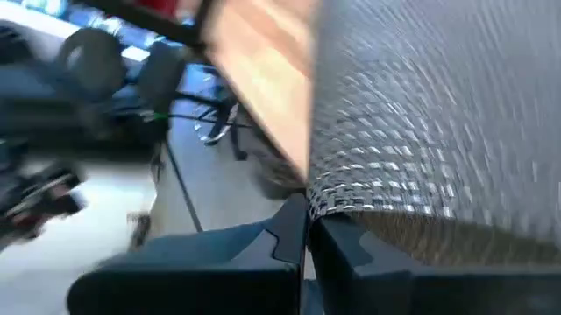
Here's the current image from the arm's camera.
In this photo, of the spot at pixel column 156, row 184 and the spot at pixel column 165, row 277, the one closer to the camera is the spot at pixel column 165, row 277.
The distance from the camera to the spot at pixel column 331, row 220 is 8.2 cm.
Of the spot at pixel column 287, row 243 and the spot at pixel column 219, row 166, the camera is farther from the spot at pixel column 219, row 166.
From the viewpoint of this photo, the spot at pixel column 381, row 250 is 6.4 cm away.
distance from the spot at pixel column 156, row 184 to the spot at pixel column 219, row 166 is roughly 125.5 cm
The camera sees the spot at pixel column 99, row 154 at a depth of 259.5 cm.
